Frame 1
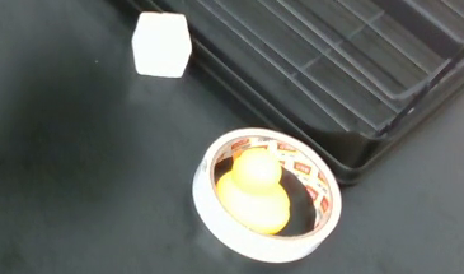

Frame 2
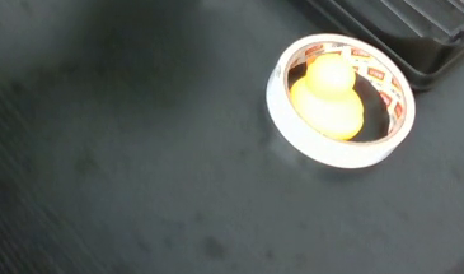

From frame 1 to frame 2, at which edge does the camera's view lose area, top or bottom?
top

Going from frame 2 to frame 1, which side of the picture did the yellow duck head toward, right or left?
left

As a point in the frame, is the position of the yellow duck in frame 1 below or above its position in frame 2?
below

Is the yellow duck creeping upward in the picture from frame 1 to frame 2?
yes

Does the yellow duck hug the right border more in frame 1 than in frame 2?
no

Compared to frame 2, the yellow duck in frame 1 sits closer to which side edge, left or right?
left

